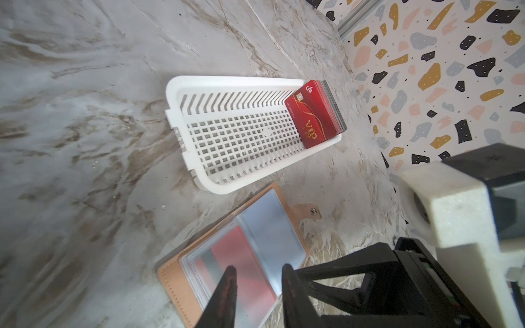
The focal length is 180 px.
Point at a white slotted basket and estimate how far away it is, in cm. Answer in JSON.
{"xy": [230, 121], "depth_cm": 23.0}
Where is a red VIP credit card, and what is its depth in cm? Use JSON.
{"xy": [310, 104], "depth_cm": 28.8}
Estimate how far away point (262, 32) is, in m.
0.332
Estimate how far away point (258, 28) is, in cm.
33.0
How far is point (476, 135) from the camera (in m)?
0.456
